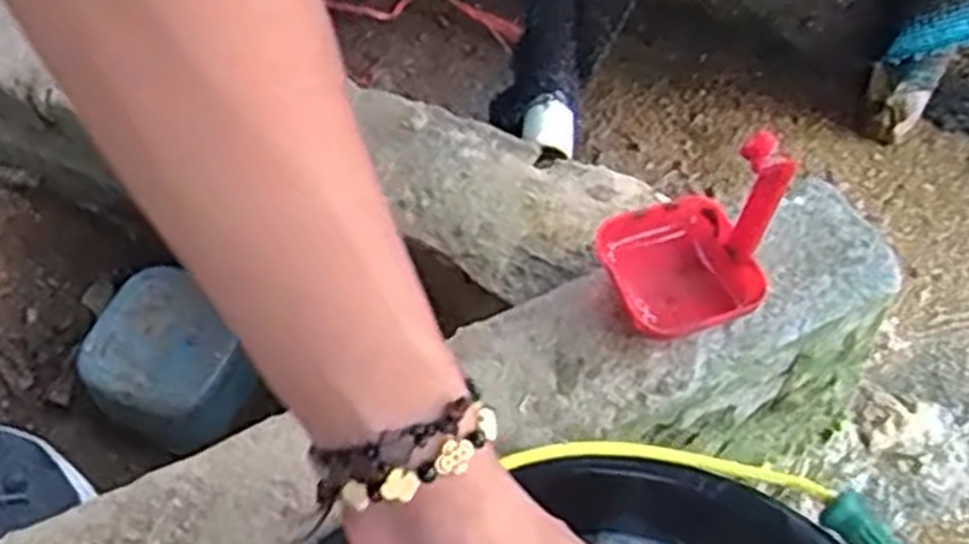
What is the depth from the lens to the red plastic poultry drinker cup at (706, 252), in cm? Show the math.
Edge pixels: (607, 274), (797, 164)
Physical span across the view ≈ 9.4 cm
Span in pixels = √((797 − 607)² + (274 − 164)²) = 220 px
Focal length ≈ 950 px
Distance = focal length × physical span / span in pixels = 950 × 9.4 / 220 = 40.6 cm
